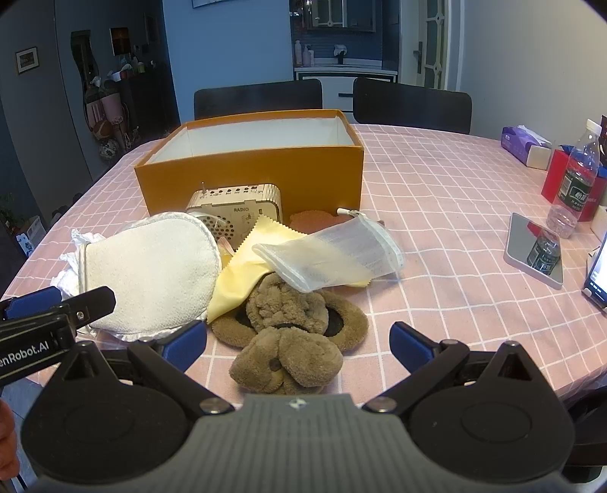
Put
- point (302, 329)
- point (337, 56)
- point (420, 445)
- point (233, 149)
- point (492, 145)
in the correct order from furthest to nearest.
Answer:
point (337, 56), point (492, 145), point (233, 149), point (302, 329), point (420, 445)

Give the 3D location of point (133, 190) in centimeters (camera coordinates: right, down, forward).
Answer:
(-35.6, -14.2, 52.1)

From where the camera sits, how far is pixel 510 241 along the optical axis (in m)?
0.34

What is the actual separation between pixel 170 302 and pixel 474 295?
32.4cm

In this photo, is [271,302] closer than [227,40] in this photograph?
Yes

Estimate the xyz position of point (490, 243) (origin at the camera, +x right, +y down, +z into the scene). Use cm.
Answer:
(27.8, -2.0, 34.9)

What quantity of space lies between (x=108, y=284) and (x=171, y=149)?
0.915ft

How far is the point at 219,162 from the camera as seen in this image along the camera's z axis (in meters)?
0.31

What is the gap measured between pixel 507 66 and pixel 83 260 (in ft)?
4.04

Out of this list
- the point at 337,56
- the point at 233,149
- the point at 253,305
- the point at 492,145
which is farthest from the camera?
the point at 337,56

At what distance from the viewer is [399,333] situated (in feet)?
0.38

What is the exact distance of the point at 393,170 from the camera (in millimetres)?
519

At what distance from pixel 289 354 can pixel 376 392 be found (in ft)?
0.28

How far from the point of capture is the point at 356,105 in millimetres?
809

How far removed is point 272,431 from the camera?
4.7 centimetres

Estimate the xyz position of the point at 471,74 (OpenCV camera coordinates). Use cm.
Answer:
(73.9, -78.7, 87.2)

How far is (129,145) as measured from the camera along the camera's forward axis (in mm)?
2446

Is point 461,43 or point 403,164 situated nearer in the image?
point 403,164

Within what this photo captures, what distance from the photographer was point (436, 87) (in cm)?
138.9

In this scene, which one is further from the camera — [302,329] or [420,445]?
[302,329]

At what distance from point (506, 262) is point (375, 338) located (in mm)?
234

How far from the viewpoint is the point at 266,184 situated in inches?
13.16

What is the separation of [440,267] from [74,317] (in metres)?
0.36
